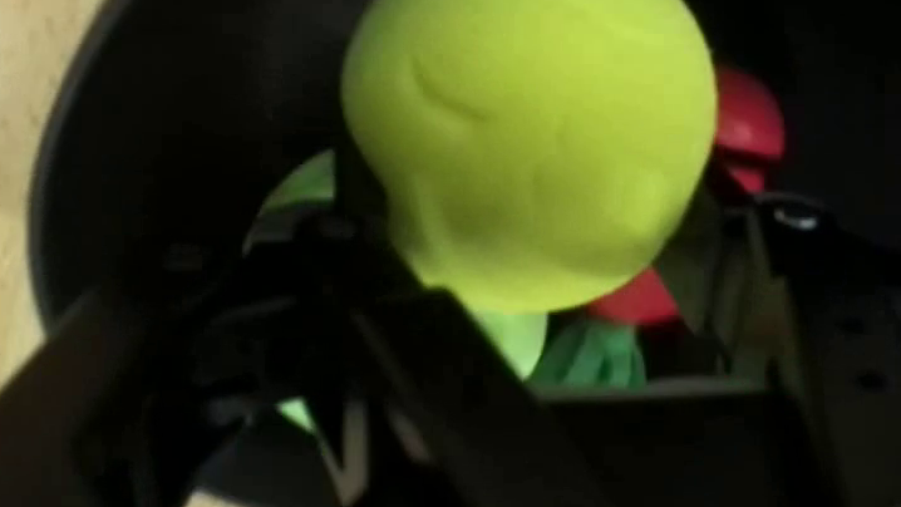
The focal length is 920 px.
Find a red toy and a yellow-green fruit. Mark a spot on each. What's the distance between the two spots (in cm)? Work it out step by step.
Red toy: at (749, 113), depth ≈ 19.3 cm
Yellow-green fruit: at (530, 69), depth ≈ 13.2 cm
Gap in the image plane ≈ 5.6 cm
Depth gap = 19.3 - 13.2 = 6.1 cm
Straight-line distance = √(gap in the image plane² + depth gap²) = √(5.6² + 6.1²) = 8.3 cm
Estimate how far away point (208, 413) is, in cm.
11.7
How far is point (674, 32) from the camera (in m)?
0.135
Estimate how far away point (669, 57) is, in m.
0.134
